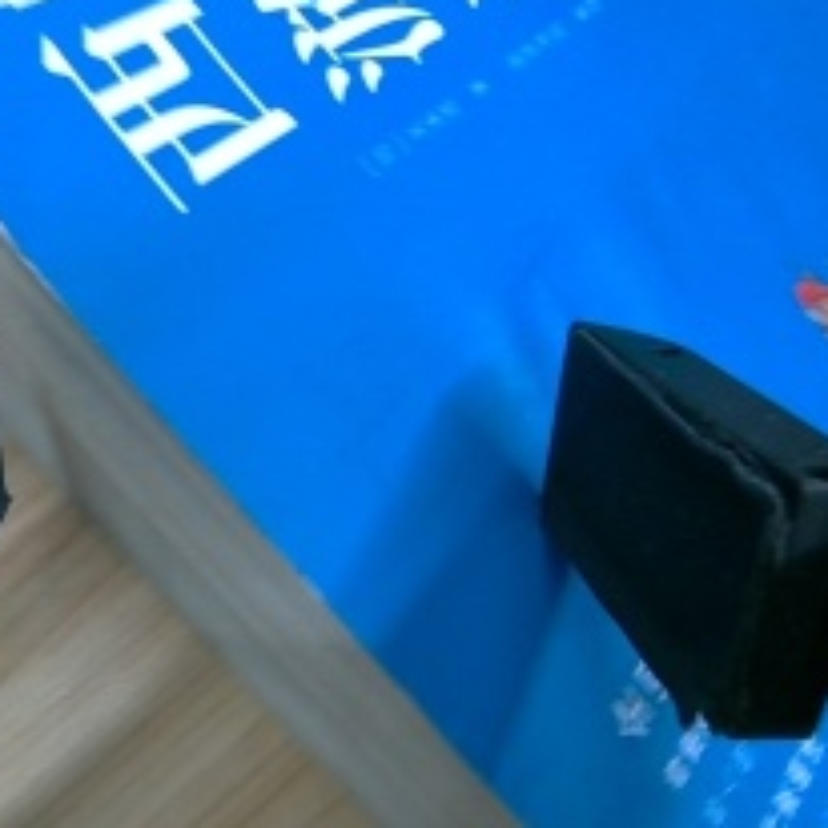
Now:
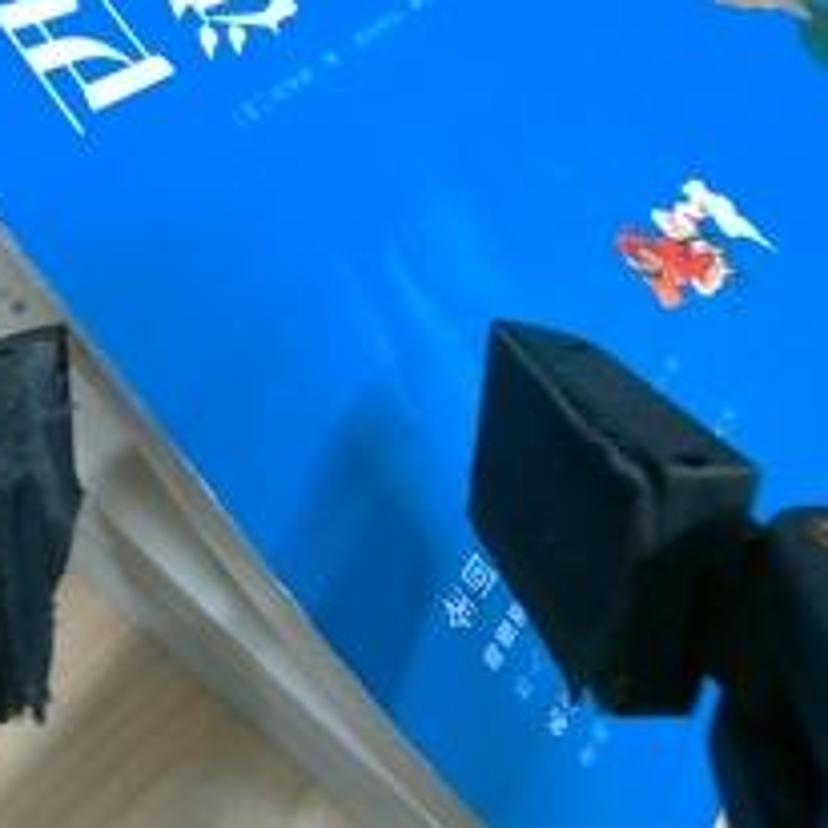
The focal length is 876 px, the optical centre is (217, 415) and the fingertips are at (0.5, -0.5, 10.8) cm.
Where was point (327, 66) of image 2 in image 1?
[475, 95]
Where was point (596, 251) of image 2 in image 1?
[772, 299]
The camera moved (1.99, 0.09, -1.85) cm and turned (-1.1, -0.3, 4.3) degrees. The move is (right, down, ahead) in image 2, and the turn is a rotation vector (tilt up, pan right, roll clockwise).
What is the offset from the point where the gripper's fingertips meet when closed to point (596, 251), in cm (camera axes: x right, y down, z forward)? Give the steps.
In image 1: (772, 299)
Lens distortion: small
Without the rotation = (772, 299) rotated by (1.1, 0.3, -4.3) degrees = (769, 240)
Shift in x = 769 − 596 = 173 px
Pixels from centre = 769 − 217 = 552 px
Depth = (focal length × move right − pixels from centre × move ahead) ÷ shift = (876 × 1.99 − 552 × (-1.85)) ÷ 173 = (1743.24 − (-1021.2)) ÷ 173 = 2764.44 ÷ 173 = 16.0 cm
Right of the camera = (x − centre x) × depth ÷ focal length = (596 − 217) × 16.0 ÷ 876 = 6.9 cm
Down from the camera = (y − centre y) × depth ÷ focal length = (251 − 415) × 16.0 ÷ 876 = -3.0 cm
From the fingertips = (right, down, depth) − fingertips = (6.9, -3.0, 16.0) − (0.5, -0.5, 10.8) = (6.4, -2.5, 5.2) cm
Would closing now pinch that exact spot? no
